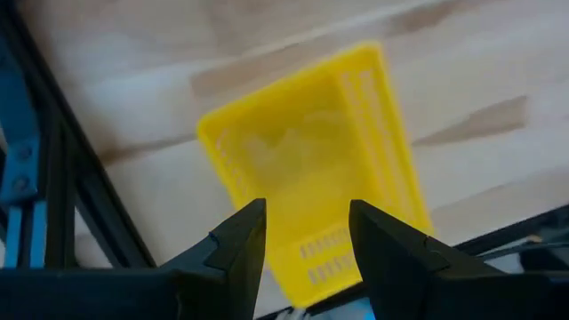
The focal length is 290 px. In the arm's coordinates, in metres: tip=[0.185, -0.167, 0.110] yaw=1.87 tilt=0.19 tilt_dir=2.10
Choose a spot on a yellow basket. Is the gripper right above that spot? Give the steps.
Yellow basket: at (307, 148)
Spot straight below the gripper: (270, 138)
Gap right in the image ~ 0.030 m
Gap up in the image ~ -0.009 m
Image right, in the arm's axes = (cos(yaw), sin(yaw)) = (cos(1.87), sin(1.87)) = (-0.295, 0.956)
Image up, in the arm's axes = (-sin(yaw), cos(yaw)) = (-0.956, -0.295)
Move = gap right * image right + gap up * image up = 0.030 * (-0.295, 0.956) + (-0.009) * (-0.956, -0.295) = (0.000, 0.031) m
Goal = tip + move = (0.185, -0.167) + (0.000, 0.031) = (0.185, -0.136) m
Distance to move = sqrt(0.000**2 + 0.031**2) = 0.031 m
Lined up (within 0.02 m)? 0.031 >= 0.02, so no
